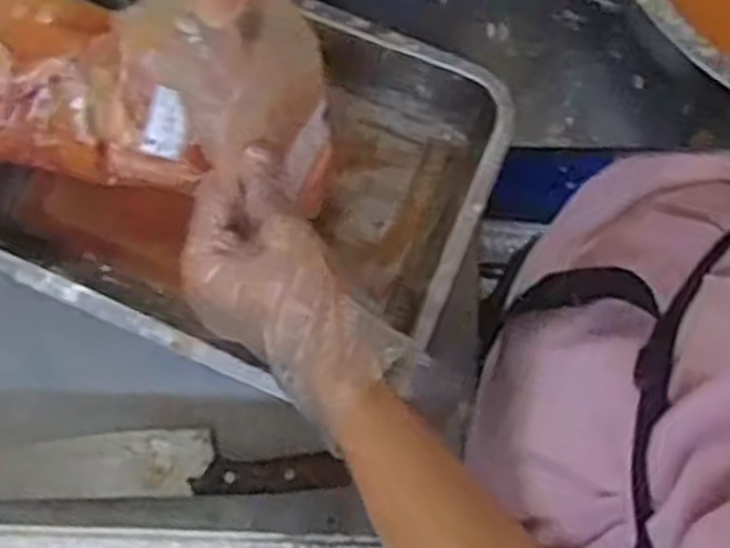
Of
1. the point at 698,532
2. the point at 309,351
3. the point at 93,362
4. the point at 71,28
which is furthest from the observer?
the point at 93,362

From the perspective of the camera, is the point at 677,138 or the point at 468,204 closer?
the point at 468,204

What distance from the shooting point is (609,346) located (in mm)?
458

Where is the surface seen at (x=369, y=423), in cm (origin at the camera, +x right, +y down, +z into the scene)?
(0.1, 7.3, 45.4)

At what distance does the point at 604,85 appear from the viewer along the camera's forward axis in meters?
0.722

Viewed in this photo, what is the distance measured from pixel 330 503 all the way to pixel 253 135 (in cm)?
28.0

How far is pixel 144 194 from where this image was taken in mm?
680

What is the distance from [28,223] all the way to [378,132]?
27.1 cm

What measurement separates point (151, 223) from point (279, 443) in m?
0.188

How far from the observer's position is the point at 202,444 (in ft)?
2.130

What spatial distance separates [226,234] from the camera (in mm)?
506

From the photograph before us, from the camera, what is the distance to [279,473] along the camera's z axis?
0.644 m

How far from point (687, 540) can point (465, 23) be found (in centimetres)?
46.7

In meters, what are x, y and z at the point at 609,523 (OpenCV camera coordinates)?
(0.111, 0.113, 0.436)

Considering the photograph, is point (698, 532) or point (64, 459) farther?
point (64, 459)

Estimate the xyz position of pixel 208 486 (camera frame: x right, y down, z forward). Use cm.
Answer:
(-11.0, 14.7, 64.2)

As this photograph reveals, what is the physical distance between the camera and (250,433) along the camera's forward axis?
66.3 centimetres

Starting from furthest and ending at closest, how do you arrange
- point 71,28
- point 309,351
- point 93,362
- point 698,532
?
point 93,362 > point 71,28 > point 309,351 > point 698,532

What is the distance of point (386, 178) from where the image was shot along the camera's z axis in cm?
68.8

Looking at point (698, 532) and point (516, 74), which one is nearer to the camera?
point (698, 532)

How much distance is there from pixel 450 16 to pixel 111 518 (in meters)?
0.452

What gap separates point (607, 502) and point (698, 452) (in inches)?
3.35

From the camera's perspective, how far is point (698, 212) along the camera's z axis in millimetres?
491
